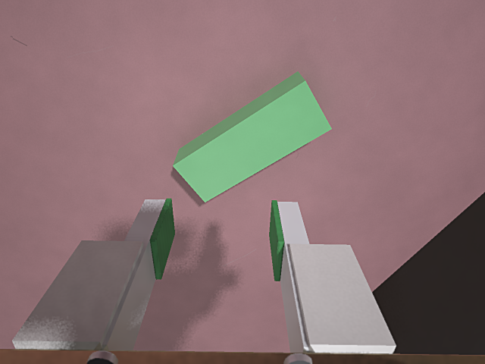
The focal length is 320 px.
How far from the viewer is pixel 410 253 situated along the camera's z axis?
285 mm

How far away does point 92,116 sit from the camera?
0.216 m

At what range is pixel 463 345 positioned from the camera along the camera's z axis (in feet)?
1.678

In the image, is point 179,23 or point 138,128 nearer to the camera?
point 179,23

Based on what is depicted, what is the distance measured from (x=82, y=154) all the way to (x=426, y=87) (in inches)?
9.58

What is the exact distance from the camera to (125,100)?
21.1cm

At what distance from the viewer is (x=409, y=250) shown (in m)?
0.283

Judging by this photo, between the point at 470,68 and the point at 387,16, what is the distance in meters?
0.067

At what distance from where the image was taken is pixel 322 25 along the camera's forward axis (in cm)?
19.0

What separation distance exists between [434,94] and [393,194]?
79 mm

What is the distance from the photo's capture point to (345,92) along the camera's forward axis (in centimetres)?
21.0

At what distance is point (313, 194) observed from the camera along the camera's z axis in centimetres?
25.1

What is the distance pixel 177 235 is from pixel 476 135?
0.792 ft

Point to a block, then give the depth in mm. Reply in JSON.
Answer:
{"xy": [251, 138], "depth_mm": 198}

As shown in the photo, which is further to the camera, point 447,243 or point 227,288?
point 447,243

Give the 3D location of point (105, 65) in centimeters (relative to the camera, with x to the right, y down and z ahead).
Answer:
(-8.7, -7.4, 19.9)

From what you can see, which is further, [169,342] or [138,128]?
[169,342]

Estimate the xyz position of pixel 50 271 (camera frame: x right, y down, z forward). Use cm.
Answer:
(-17.7, 8.3, 29.1)
